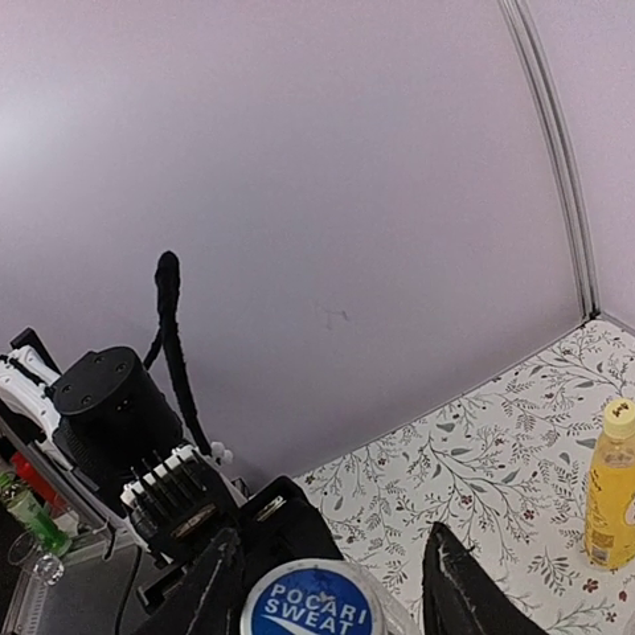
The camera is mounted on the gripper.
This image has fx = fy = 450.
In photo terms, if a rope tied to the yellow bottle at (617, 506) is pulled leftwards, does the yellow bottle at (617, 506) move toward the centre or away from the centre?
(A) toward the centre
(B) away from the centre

(A)

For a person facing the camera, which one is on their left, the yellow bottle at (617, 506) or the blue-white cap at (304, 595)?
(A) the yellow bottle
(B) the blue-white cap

(A)

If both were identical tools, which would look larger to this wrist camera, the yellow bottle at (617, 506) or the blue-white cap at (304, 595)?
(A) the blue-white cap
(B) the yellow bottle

(A)

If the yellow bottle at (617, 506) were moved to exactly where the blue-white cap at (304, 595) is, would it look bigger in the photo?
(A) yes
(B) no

(A)

